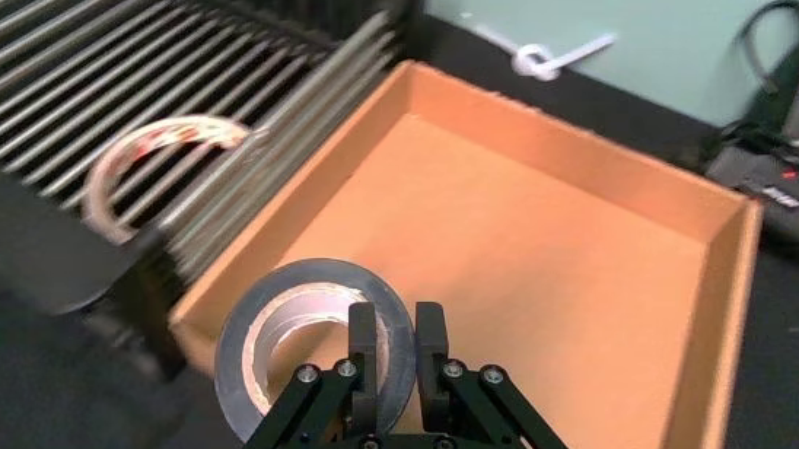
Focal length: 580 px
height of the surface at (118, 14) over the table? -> 0.027 metres
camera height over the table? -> 0.255 metres
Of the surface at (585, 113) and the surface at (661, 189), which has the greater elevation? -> The surface at (661, 189)
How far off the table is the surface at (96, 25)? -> 0.028 metres
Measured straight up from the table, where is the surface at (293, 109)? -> 0.076 metres
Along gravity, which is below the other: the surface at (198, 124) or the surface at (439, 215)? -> The surface at (439, 215)
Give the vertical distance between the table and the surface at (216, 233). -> 0.050 metres
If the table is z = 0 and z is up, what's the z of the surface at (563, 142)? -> 0.028 metres
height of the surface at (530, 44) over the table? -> 0.018 metres
